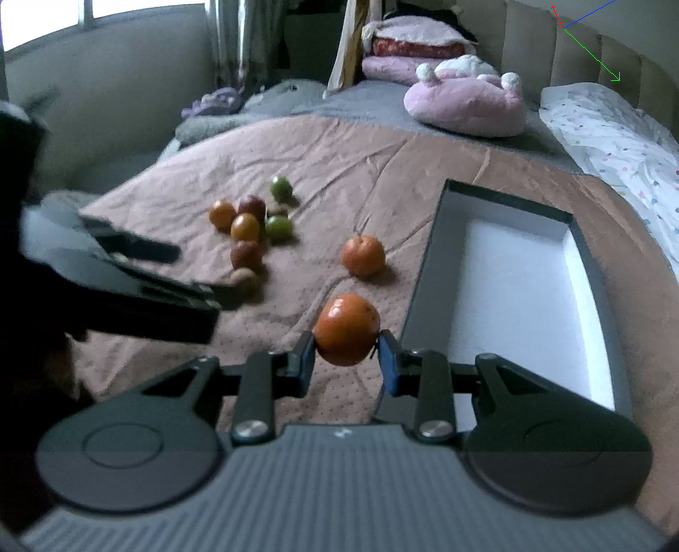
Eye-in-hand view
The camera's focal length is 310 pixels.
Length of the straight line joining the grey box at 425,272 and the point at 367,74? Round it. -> 127 cm.
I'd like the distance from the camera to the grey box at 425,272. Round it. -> 29 cm.
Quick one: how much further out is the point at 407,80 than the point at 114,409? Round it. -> 110 cm.
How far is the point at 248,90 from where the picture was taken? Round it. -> 137 cm.
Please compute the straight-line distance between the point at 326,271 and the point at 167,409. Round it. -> 24 cm.
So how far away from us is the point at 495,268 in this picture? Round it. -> 30 cm.
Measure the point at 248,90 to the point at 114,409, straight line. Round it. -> 165 cm.
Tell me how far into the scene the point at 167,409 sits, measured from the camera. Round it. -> 6 cm.
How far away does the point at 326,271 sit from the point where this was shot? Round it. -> 30 cm.
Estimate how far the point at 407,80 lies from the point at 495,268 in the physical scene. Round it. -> 115 cm.
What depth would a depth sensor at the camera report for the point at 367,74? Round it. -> 124 cm.
